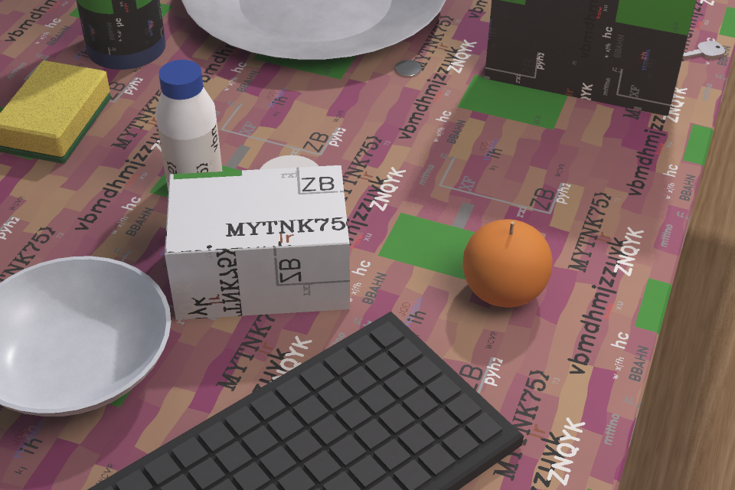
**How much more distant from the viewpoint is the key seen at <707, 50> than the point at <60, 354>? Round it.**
~25 centimetres

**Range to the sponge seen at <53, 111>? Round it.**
~89 centimetres

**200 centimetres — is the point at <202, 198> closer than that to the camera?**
yes

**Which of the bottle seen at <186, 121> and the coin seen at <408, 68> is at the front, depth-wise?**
the bottle

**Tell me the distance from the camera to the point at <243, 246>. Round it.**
~74 centimetres

